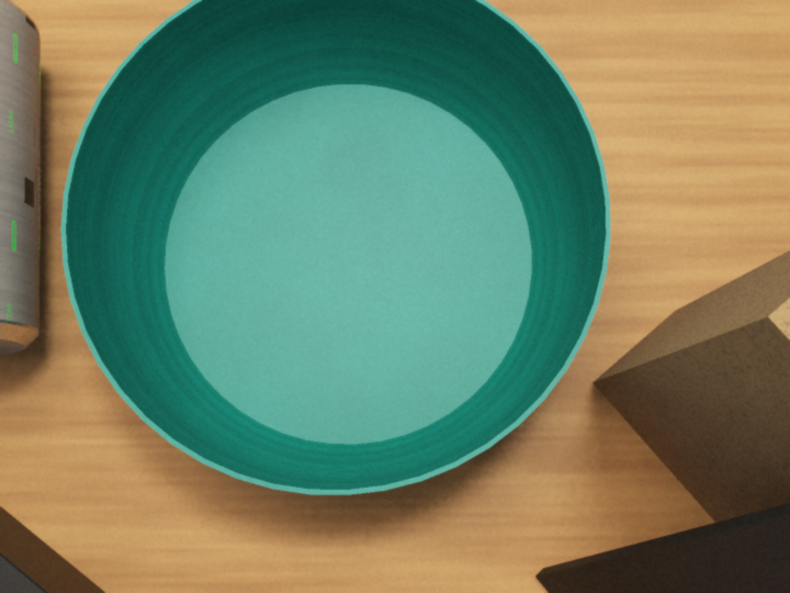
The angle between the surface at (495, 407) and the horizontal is 74°.
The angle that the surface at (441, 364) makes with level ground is 0°.
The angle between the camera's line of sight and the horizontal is 80°.
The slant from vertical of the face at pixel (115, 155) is 7°.
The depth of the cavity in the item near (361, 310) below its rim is 61 mm.
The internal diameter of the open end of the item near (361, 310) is 153 mm.
